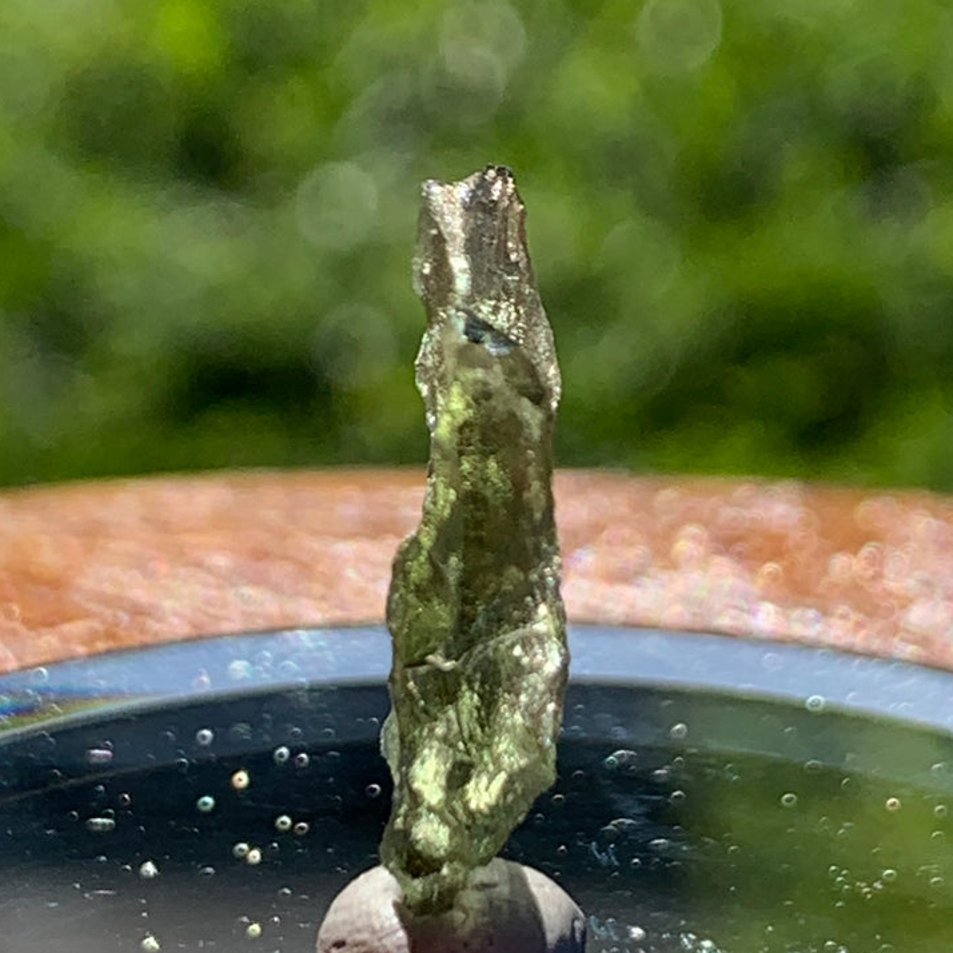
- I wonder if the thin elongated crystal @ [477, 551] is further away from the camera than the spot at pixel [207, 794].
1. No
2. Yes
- 1. No
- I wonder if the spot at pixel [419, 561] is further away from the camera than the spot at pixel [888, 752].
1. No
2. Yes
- 1. No
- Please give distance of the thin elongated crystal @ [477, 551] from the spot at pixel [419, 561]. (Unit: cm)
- 0.2 cm
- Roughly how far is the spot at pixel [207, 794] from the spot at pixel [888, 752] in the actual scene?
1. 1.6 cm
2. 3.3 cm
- 2. 3.3 cm
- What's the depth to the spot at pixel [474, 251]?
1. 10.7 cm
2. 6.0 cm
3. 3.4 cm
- 1. 10.7 cm
